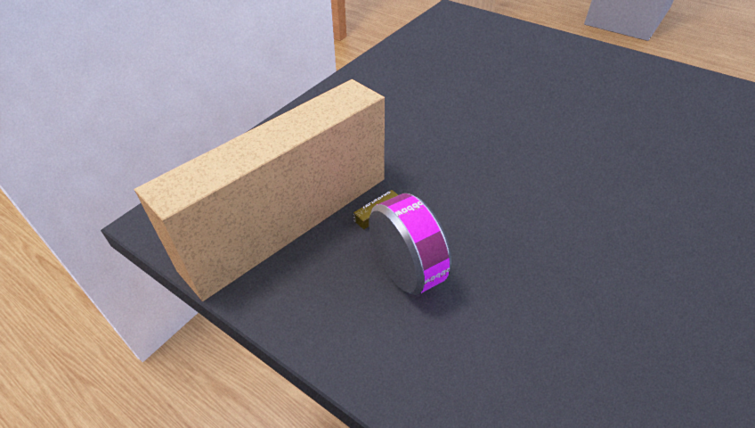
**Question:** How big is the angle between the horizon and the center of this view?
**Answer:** around 46 degrees

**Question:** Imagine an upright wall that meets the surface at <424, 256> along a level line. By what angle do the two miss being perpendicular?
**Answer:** around 54 degrees

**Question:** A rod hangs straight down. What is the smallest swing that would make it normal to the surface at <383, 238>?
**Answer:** around 90 degrees

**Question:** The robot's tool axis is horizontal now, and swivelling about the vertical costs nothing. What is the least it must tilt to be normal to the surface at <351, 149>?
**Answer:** around 0 degrees

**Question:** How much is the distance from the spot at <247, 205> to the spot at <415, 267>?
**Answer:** around 15.1 centimetres

